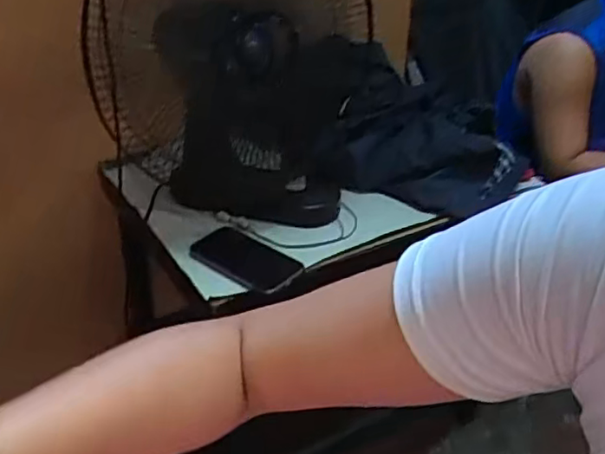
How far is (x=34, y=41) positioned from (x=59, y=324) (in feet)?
1.649

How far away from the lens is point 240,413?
0.363 meters

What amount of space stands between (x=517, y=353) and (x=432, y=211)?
2.474ft

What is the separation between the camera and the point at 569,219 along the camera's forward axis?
23.2 centimetres

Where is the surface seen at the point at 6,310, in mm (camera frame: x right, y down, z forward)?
(-481, 136, 1023)

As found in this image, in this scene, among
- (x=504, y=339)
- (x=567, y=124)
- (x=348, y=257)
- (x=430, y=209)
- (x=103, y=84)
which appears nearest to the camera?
(x=504, y=339)

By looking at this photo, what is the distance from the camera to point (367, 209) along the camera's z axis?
99.8 centimetres

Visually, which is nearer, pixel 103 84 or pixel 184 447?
pixel 184 447

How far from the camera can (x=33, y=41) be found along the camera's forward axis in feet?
2.666

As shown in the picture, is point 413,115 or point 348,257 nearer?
point 348,257

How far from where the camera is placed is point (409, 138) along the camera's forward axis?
3.524 ft

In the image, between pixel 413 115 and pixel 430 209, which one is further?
pixel 413 115

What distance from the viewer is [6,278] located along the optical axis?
990 mm

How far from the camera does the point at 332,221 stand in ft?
3.135

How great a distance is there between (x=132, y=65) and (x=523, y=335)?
0.636 m

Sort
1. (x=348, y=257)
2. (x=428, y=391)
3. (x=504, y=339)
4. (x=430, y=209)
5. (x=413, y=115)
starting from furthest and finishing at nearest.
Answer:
(x=413, y=115)
(x=430, y=209)
(x=348, y=257)
(x=428, y=391)
(x=504, y=339)

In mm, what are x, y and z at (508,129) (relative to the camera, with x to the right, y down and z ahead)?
(439, -208, 1341)

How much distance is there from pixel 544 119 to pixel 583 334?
1.200 m

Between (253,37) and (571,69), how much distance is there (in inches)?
31.28

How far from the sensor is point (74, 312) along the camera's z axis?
1.097 meters

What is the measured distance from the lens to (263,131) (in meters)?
0.938

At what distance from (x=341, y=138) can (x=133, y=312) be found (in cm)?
50.1

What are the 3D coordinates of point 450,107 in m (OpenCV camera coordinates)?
(0.277, -0.225, 1.179)
